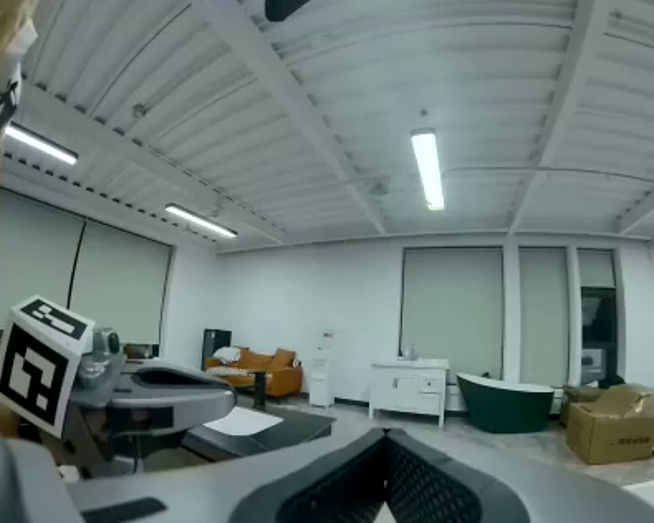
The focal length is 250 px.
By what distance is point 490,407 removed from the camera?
2050 millimetres

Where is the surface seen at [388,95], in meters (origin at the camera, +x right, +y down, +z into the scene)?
(0.396, -1.270, 1.736)

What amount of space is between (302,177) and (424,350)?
283.8 centimetres

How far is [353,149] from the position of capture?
94.84 inches

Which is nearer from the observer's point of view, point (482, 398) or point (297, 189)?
point (482, 398)

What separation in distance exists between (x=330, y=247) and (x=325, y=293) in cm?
81.9

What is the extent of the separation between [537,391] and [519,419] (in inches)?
15.63

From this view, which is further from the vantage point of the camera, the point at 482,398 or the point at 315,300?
the point at 315,300

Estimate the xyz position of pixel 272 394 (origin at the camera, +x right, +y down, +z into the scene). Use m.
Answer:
(-0.895, 1.945, 3.466)

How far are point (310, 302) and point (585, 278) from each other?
174.94 inches

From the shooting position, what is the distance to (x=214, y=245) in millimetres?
5579

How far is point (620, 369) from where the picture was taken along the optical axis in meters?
1.752

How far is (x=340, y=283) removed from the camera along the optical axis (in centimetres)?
414.9

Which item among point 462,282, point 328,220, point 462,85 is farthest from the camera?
point 328,220

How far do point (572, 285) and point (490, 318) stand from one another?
1.323m

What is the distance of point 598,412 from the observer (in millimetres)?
1077

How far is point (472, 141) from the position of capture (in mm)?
1956

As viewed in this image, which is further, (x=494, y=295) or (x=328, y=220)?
(x=328, y=220)

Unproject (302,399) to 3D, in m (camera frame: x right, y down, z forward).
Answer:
(-0.490, 2.224, 3.755)

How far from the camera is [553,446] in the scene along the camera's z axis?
1.377 m

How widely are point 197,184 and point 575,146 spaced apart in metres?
4.106

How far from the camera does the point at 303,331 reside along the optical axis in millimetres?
4213

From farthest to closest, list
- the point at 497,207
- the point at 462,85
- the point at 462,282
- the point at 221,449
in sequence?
the point at 462,282, the point at 497,207, the point at 462,85, the point at 221,449
